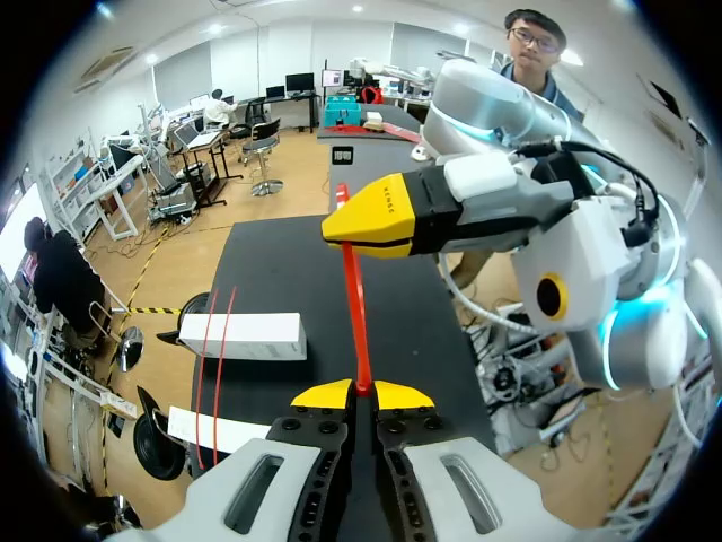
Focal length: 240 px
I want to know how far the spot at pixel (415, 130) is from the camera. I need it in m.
approximately 1.7 m
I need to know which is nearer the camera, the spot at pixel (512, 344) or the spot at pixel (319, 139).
the spot at pixel (512, 344)
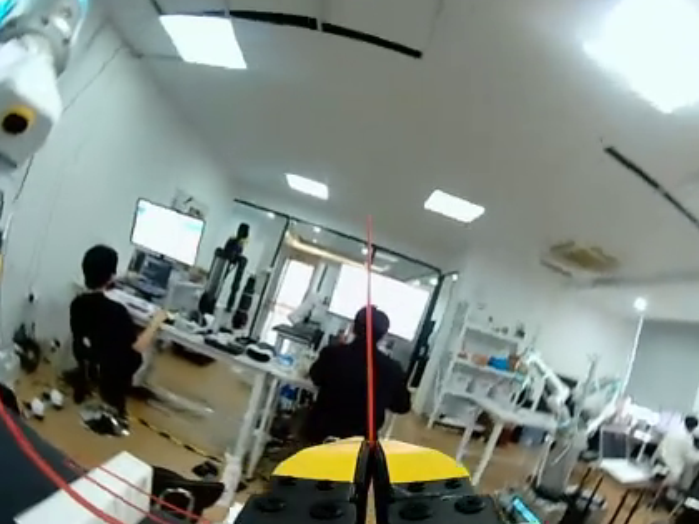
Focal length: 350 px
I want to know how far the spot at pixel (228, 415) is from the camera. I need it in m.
approximately 2.6 m
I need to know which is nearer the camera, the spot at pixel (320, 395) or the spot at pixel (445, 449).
the spot at pixel (320, 395)
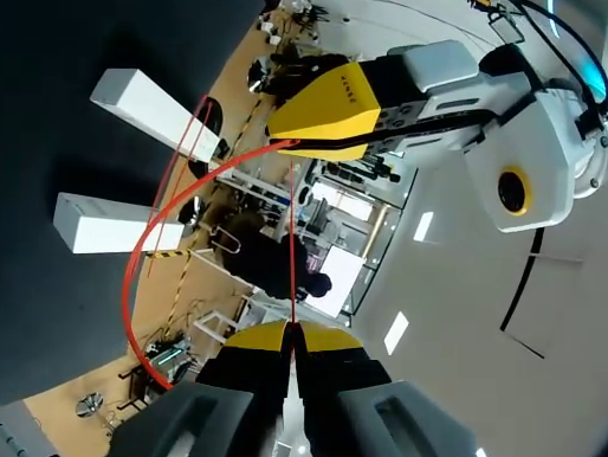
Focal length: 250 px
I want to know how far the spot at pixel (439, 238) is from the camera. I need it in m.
approximately 3.6 m
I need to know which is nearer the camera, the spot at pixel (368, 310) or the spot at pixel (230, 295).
the spot at pixel (230, 295)
